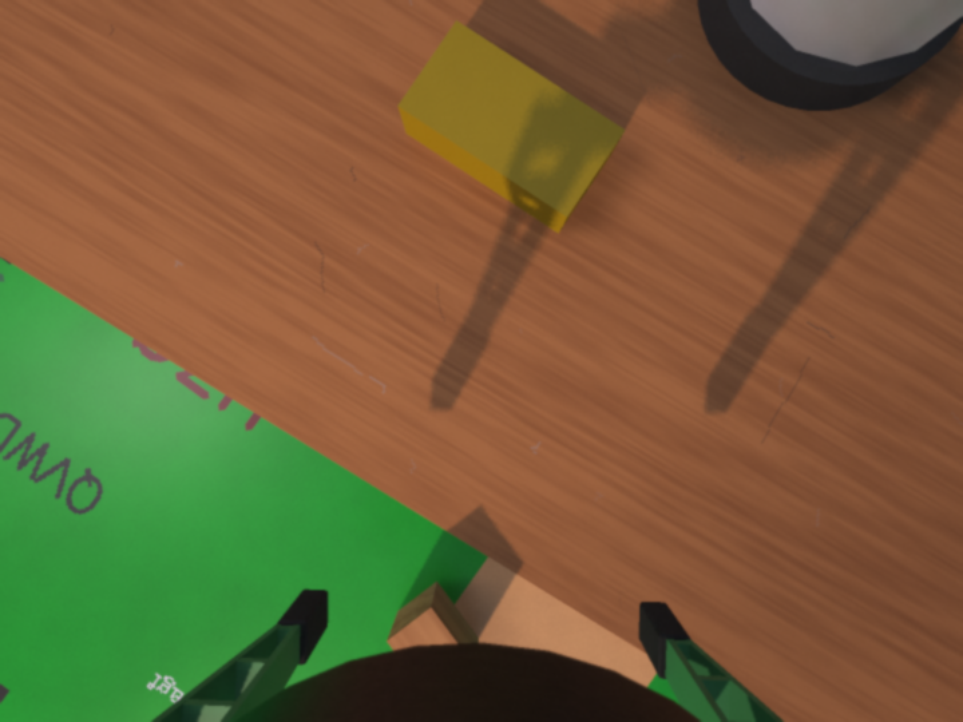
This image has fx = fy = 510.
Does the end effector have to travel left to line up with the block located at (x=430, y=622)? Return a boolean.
True

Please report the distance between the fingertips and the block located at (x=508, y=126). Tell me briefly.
Close to 15.3cm.

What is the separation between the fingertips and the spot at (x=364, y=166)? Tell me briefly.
Around 15.8cm, I'd say.

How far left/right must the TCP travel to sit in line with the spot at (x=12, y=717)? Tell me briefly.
About 17.1cm to the left.

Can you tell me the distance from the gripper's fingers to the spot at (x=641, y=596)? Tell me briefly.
Looks like 7.2cm.

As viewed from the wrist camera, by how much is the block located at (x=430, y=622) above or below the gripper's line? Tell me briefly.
1.3cm down in the tool frame.

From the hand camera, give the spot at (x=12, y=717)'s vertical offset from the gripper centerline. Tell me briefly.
About 5.9cm down.

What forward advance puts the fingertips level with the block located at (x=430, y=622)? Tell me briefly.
2.1cm from the fingertips.

